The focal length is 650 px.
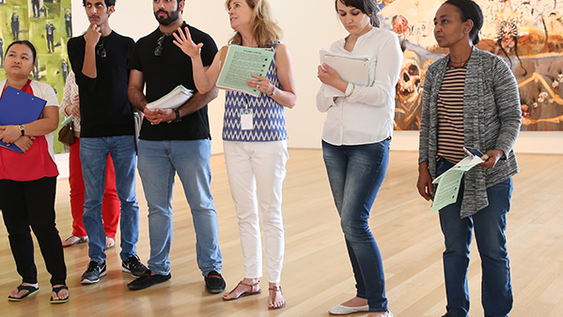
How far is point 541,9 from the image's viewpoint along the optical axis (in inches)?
371

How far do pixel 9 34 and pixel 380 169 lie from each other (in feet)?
21.3

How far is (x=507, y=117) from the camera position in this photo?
106 inches

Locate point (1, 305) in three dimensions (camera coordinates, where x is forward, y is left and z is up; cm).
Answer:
(350, 154, -81)

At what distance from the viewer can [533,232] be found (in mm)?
4851

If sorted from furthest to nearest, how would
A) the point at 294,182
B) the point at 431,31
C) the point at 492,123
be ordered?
the point at 431,31, the point at 294,182, the point at 492,123

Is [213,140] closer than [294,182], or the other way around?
[294,182]

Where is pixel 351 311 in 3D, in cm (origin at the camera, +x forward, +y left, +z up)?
(326, -34, -75)

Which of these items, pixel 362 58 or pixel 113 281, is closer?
pixel 362 58

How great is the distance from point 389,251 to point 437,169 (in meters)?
1.69

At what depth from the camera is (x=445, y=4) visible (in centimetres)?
274

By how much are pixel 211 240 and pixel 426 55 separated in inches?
298

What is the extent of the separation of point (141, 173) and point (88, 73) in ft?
2.33

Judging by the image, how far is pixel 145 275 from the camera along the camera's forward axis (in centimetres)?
380

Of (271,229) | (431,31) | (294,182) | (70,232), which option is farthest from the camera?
(431,31)

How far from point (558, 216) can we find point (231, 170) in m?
3.22

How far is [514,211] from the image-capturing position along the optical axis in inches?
222

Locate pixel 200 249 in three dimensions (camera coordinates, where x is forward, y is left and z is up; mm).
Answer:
(3711, 466, -522)

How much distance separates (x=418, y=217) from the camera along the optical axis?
5488mm

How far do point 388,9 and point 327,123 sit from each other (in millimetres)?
8282

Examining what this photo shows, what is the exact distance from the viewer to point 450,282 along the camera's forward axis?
116 inches

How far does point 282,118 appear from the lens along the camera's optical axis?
131 inches

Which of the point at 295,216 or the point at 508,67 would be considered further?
the point at 295,216
